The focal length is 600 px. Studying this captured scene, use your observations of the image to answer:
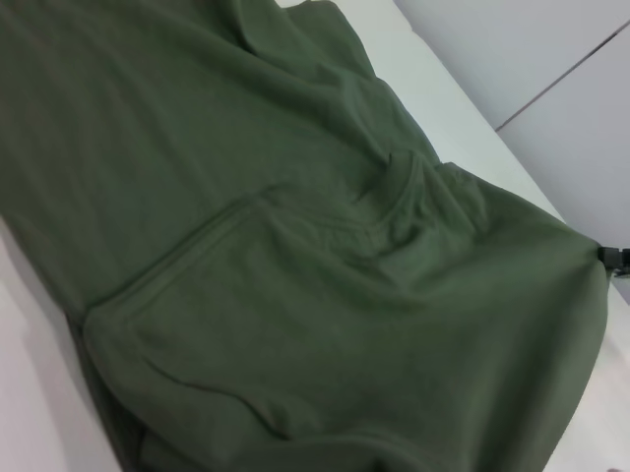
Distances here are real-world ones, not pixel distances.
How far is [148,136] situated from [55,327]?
0.135 meters

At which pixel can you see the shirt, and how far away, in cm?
(325, 246), 37.8 cm

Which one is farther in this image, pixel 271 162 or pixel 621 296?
pixel 621 296

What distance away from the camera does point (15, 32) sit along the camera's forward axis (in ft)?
0.988

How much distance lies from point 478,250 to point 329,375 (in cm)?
24.9

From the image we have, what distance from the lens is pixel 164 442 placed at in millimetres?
231

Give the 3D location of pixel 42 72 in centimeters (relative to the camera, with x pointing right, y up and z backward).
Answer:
(-13.1, 8.3, -29.8)

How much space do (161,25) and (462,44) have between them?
0.699 m

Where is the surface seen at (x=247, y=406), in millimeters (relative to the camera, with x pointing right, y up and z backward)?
(-26, -72, -260)

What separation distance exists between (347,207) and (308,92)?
0.370ft

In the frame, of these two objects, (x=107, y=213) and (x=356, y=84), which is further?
(x=356, y=84)

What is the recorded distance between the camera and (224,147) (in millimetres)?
371

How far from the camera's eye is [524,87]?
948mm

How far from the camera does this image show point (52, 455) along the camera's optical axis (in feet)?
0.643

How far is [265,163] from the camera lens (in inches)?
15.44

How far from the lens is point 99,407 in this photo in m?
0.219

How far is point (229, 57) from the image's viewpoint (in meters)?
0.447

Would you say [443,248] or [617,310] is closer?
[443,248]
